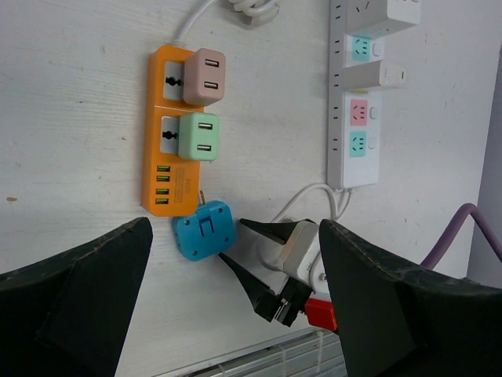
3D dist the green plug located at 199,127 to the orange power strip located at 169,194 ... 7.8 cm
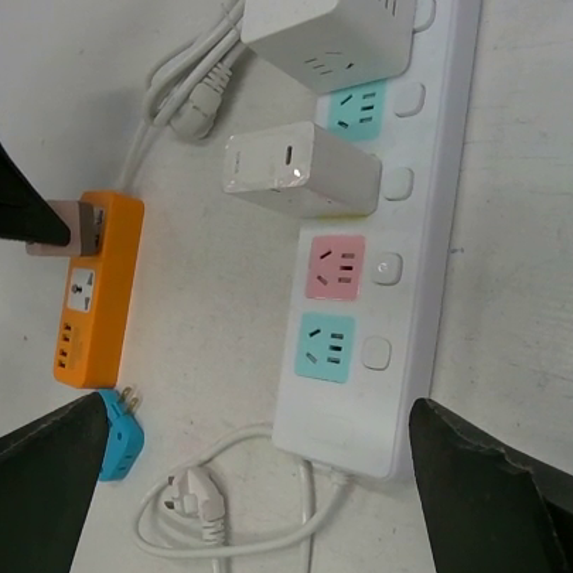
3D dist the orange power strip located at 99,282 to the plug located at 297,169 ... 24.5 cm
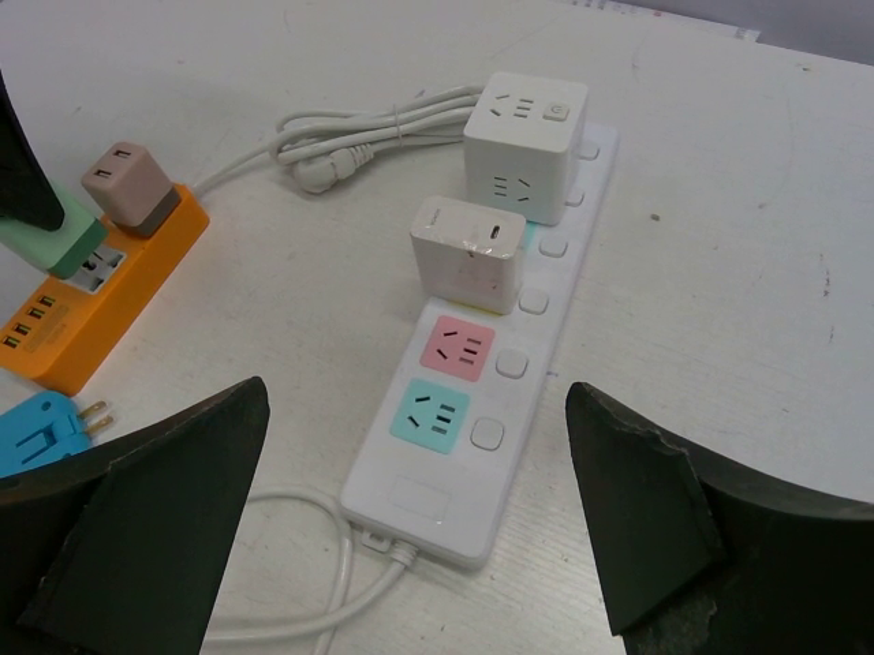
3D dist the blue plug located at 44,430 to the white power strip located at 432,471 ... 23.2 cm
